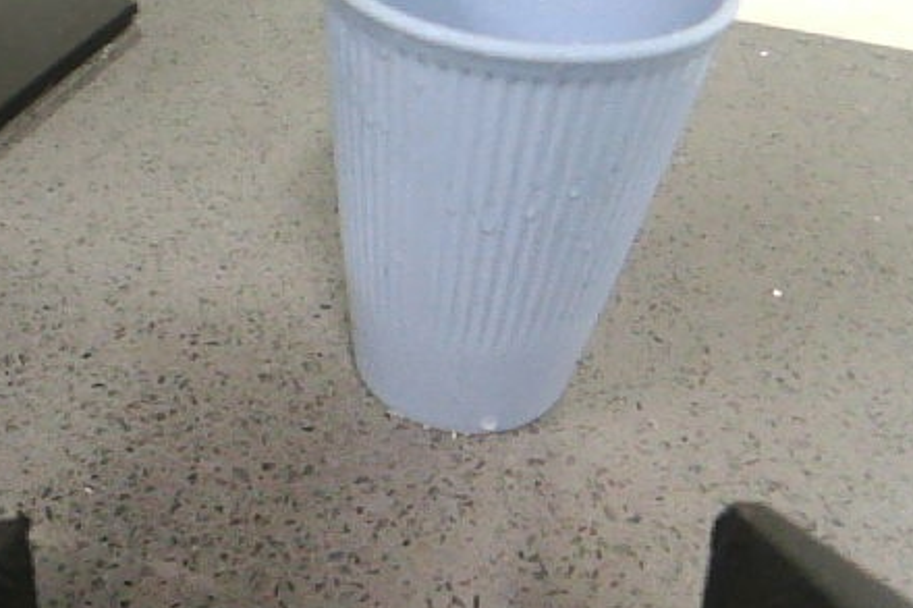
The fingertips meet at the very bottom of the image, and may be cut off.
In the wrist camera image, the vertical offset of the light blue ribbed cup from the gripper's pointing line is 3 centimetres up.
The forward offset of the light blue ribbed cup from the gripper's fingertips along the gripper's axis is 8 centimetres.
Relative to my fingers, the light blue ribbed cup is on my right.
